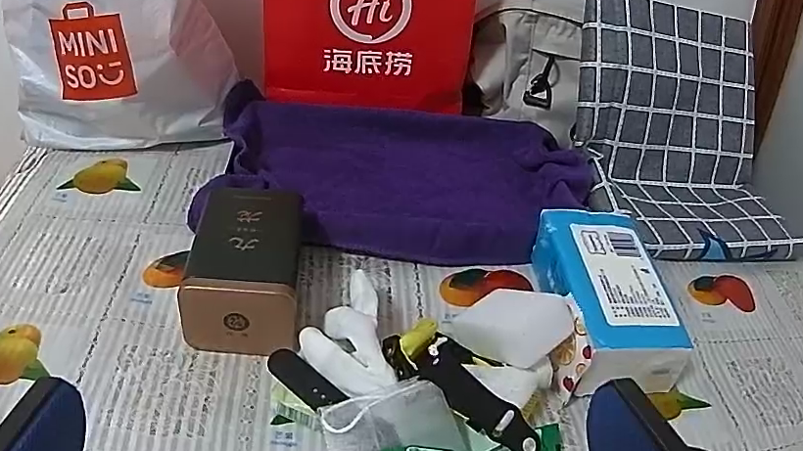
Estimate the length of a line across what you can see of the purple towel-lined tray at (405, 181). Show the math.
True span: about 34.9 cm
Edges: (228, 160), (590, 209)
Apparent span = sqrt((590 - 228)^2 + (209 - 160)^2) = 365 px
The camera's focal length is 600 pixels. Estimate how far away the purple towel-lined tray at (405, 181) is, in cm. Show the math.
Depth = focal length * true span / apparent span = 600 * 34.9 / 365 = 57.4 cm
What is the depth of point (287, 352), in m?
0.38
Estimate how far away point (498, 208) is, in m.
0.59
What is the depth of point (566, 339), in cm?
39.9
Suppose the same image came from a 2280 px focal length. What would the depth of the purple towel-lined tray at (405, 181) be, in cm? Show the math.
Depth = focal length * true span / apparent span = 2280 * 34.9 / 365 = 218.0 cm
